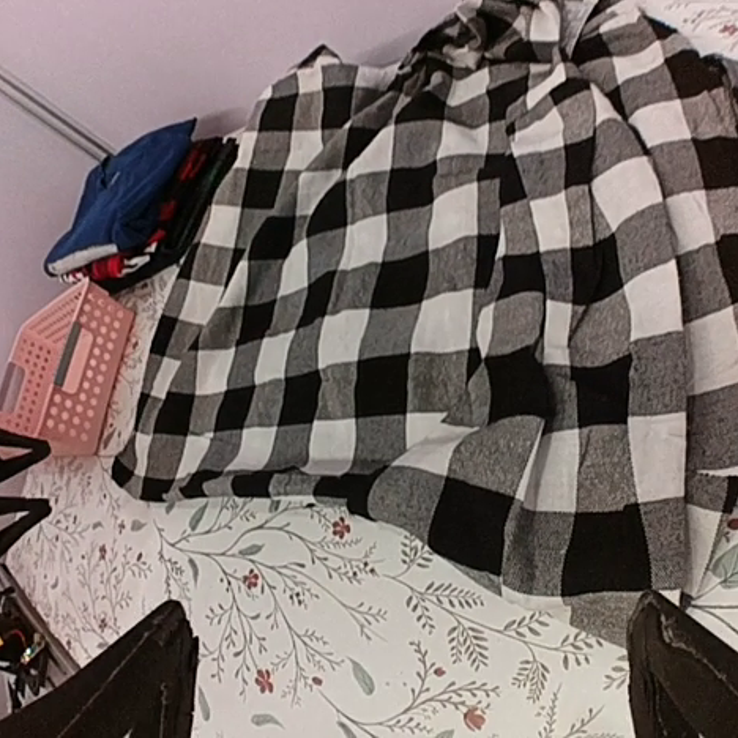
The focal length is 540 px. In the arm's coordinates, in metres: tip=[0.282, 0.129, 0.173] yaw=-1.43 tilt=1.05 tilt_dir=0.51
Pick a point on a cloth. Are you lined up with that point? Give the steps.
Cloth: at (423, 320)
Going straight down, the gripper lands at: (598, 613)
Error right in the picture ≈ -0.089 m
Error up in the picture ≈ 0.188 m
Picture right, in the arm's axes = (cos(yaw), sin(yaw)) = (cos(-1.43), sin(-1.43)) = (0.140, -0.990)
Picture up, in the arm's axes = (-sin(yaw), cos(yaw)) = (0.990, 0.140)
Move = error right * picture right + error up * picture up = -0.089 * (0.140, -0.990) + 0.188 * (0.990, 0.140) = (0.174, 0.114) m
Target = tip + move = (0.282, 0.129) + (0.174, 0.114) = (0.456, 0.243) m
Length of the move = sqrt(0.174^2 + 0.114^2) = 0.208 m
Lined up (within 0.02 m)? 0.208 >= 0.02, so no
